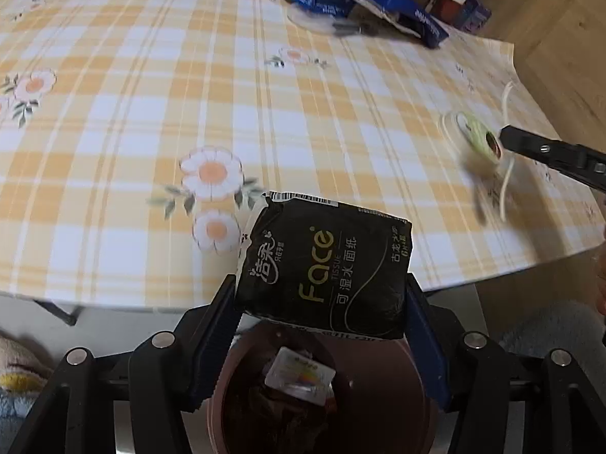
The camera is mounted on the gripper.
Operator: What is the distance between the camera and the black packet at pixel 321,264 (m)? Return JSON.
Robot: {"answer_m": 0.103}
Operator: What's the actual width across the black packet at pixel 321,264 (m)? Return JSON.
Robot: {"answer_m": 0.058}
